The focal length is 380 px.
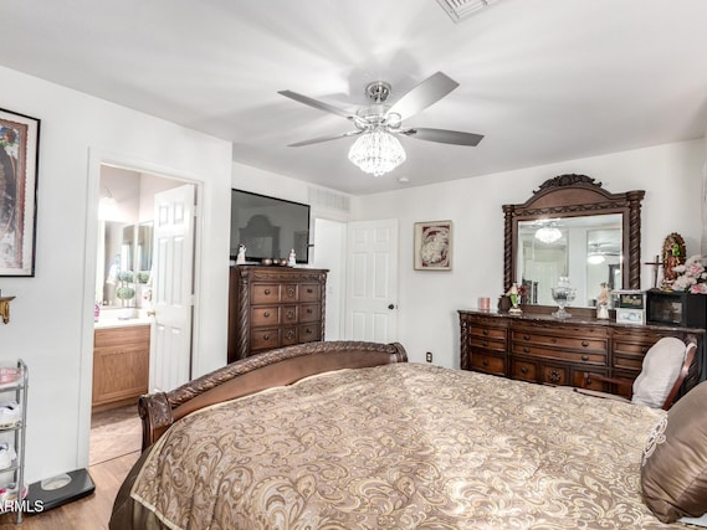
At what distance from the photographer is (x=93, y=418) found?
356 centimetres

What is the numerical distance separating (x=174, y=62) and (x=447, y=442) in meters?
2.35

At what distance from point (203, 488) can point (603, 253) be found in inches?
151

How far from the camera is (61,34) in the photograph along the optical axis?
192 centimetres

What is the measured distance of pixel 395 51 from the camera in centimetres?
198

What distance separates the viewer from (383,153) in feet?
6.92

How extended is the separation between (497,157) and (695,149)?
60.9 inches

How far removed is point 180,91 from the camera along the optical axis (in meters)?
2.48

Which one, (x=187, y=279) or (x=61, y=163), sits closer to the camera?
(x=61, y=163)

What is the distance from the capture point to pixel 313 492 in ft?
3.40

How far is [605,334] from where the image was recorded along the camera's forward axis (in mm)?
3216

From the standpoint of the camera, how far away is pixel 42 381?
7.78 ft

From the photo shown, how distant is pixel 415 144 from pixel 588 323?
7.03 feet

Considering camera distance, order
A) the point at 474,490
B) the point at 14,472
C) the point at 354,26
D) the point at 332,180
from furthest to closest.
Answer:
the point at 332,180 > the point at 14,472 > the point at 354,26 > the point at 474,490

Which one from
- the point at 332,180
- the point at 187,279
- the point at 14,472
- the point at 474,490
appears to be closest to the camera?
the point at 474,490

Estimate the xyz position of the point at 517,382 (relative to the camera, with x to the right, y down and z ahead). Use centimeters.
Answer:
(92, 66, 215)

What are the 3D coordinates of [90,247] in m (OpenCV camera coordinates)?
(-1.76, -0.12, 2.57)

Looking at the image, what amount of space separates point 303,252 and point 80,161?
2.58 m

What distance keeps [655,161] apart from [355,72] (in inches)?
115

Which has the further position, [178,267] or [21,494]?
[178,267]

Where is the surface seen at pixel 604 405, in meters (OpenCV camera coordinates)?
(1.18, 0.66, 1.81)

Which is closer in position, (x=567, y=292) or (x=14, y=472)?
(x=14, y=472)

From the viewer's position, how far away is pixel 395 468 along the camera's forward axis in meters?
1.14
